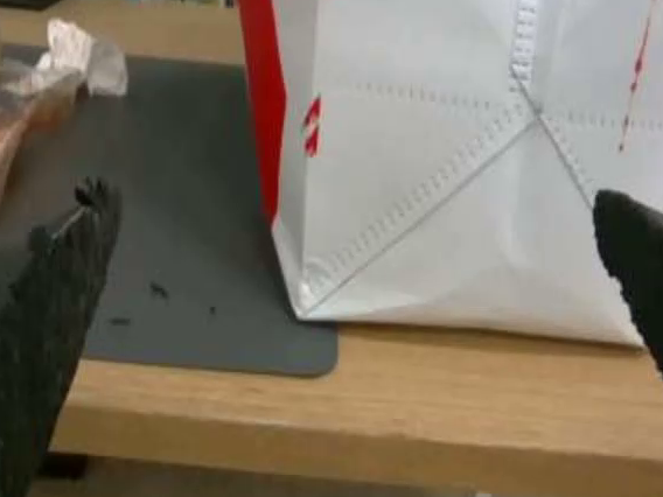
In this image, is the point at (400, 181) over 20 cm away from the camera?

Yes.

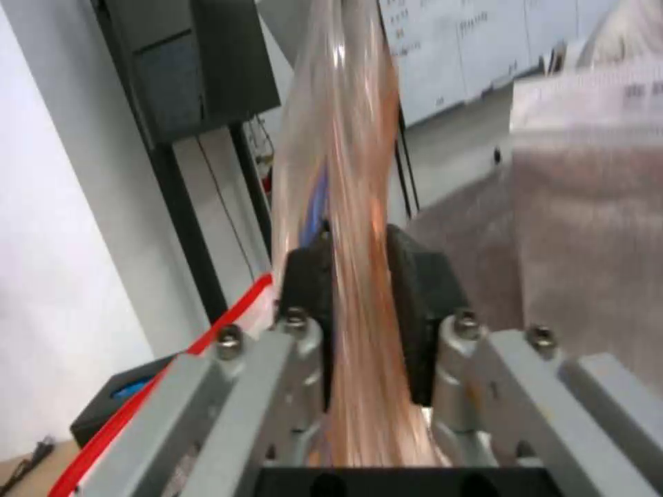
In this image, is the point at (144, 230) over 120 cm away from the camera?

No.

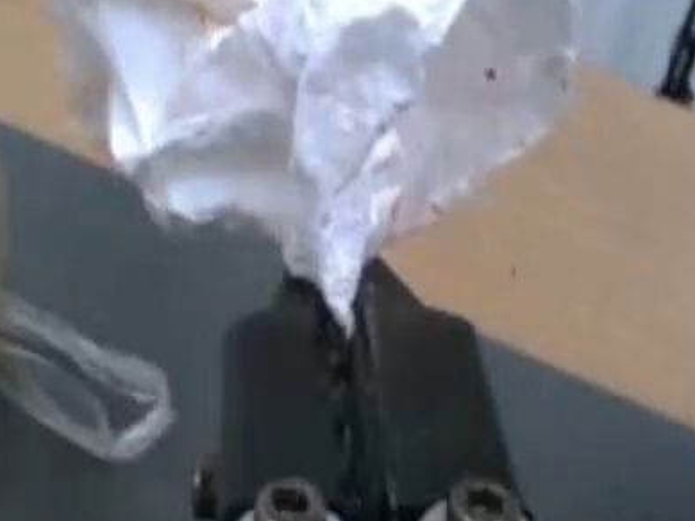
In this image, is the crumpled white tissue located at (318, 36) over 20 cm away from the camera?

No.

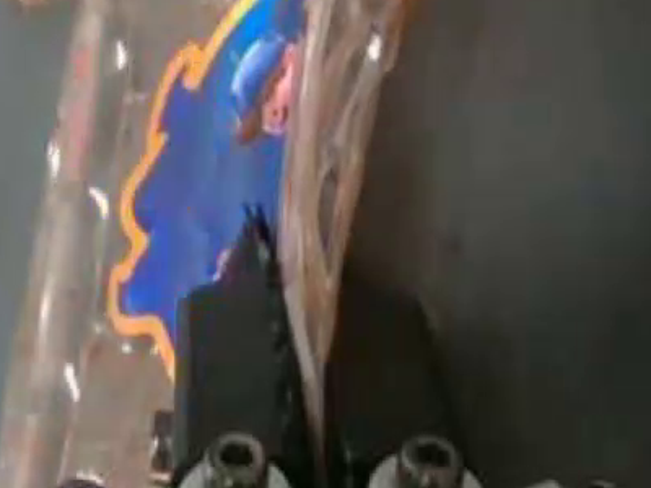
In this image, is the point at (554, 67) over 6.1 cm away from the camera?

Yes.

